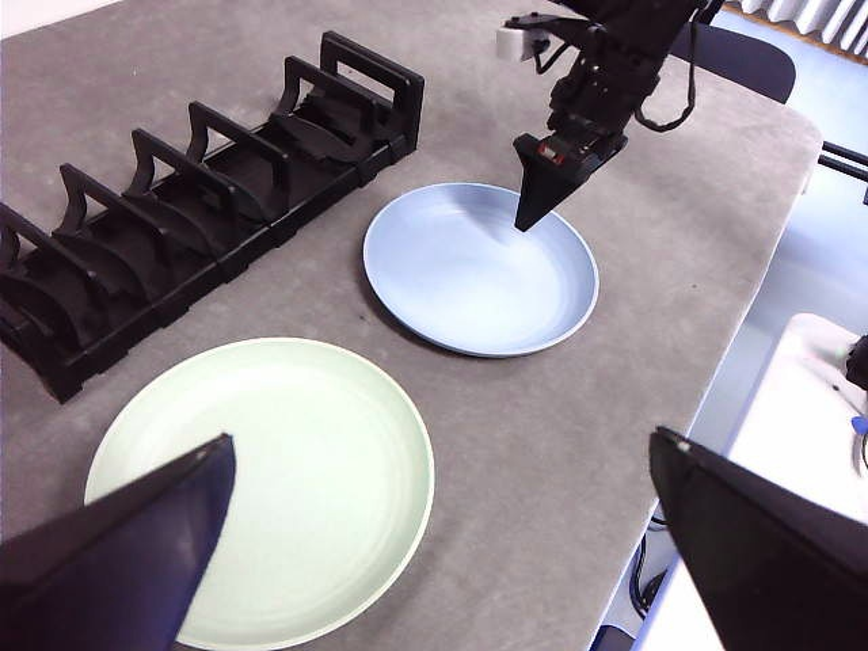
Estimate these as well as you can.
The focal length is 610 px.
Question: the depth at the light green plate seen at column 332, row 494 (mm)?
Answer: 389 mm

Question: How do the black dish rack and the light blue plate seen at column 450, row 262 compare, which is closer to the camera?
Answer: the black dish rack

